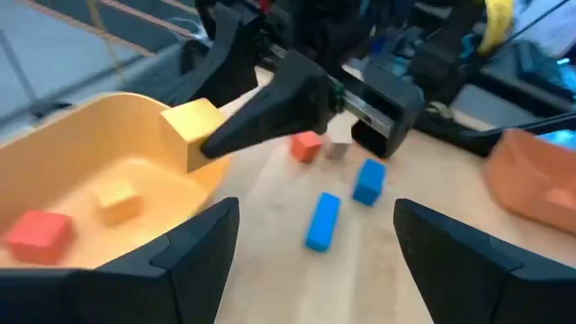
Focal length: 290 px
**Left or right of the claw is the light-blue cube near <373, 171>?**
Right

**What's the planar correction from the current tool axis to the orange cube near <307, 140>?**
Right by 0.012 m, then down by 0.052 m

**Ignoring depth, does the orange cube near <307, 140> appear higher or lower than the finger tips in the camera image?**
Higher

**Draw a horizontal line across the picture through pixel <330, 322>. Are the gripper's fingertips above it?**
Yes

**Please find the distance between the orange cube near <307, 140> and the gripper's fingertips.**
0.302 m

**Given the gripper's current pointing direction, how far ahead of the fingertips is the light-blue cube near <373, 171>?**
0.276 m

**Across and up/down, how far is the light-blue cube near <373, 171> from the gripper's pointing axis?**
Right by 0.102 m, then down by 0.089 m

